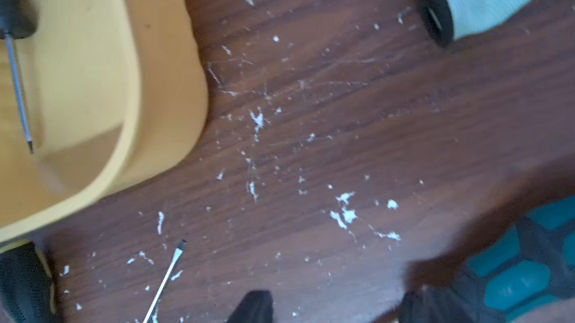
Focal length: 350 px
Which half of the photo should I crop off to keep the part of the shallow yellow plastic storage box @ x=114, y=79, right or left? Right
Starting at the middle of the photo, does the path to the shallow yellow plastic storage box @ x=114, y=79 head towards or away from the left border? Towards
